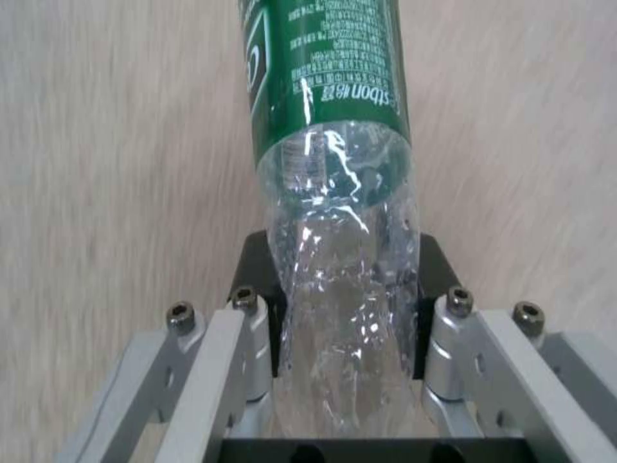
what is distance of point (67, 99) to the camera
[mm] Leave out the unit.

159

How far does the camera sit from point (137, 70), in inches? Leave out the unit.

6.5

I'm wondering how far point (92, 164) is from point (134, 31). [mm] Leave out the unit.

56

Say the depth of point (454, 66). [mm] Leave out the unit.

204

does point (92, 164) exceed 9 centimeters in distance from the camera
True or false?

true

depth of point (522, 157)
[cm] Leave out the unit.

20.0

